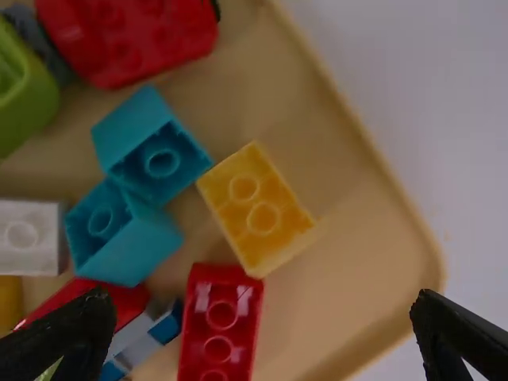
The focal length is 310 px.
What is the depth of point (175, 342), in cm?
15.4
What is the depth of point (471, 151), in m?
0.15
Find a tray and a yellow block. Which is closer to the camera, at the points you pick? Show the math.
Tray: at (337, 303), depth ≈ 15.8 cm
Yellow block: at (265, 224), depth ≈ 12.3 cm
Comparison: 12.3 < 15.8
Closer to the camera: yellow block
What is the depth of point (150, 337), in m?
0.14
